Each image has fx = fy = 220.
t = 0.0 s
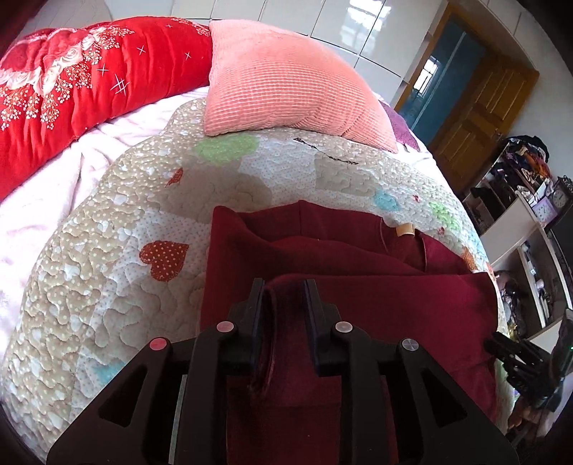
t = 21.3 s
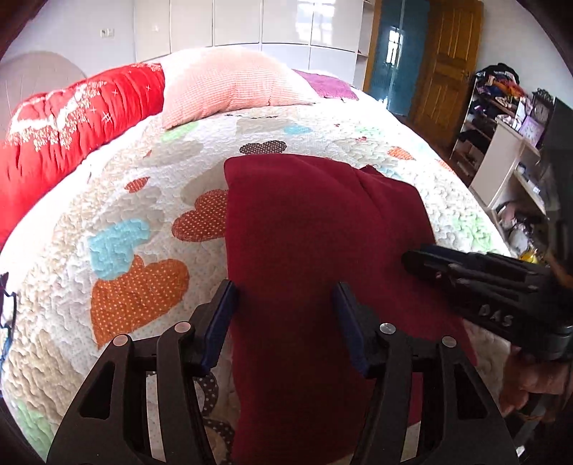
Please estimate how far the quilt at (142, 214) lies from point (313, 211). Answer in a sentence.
It's about 0.21 m.

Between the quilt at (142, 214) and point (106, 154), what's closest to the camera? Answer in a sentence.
It looks like the quilt at (142, 214) is nearer.

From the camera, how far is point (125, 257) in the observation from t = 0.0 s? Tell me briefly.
Roughly 0.16 m from the viewpoint.

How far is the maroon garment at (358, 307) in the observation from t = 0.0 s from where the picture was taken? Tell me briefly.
0.16 m or so.

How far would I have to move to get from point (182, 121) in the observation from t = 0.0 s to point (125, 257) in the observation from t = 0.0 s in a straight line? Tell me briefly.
About 0.25 m, straight-line.

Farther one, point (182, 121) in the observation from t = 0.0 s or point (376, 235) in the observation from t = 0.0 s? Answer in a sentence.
It would be point (182, 121) in the observation from t = 0.0 s.

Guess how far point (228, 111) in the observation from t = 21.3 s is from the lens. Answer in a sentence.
The depth is 0.48 m.

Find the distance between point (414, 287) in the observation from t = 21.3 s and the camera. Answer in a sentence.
I'd say 0.13 m.

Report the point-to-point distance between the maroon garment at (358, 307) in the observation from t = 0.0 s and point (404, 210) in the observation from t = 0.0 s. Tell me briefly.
Approximately 0.23 m.

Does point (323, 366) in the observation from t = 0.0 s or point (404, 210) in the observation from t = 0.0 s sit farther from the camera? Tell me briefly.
Point (404, 210) in the observation from t = 0.0 s, by depth.

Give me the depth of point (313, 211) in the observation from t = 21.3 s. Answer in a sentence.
It's about 0.15 m away.

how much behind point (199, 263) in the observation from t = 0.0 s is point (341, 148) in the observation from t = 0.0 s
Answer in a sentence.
The gap is 0.20 m.

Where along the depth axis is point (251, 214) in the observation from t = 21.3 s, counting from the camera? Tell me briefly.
Maybe 0.15 m.

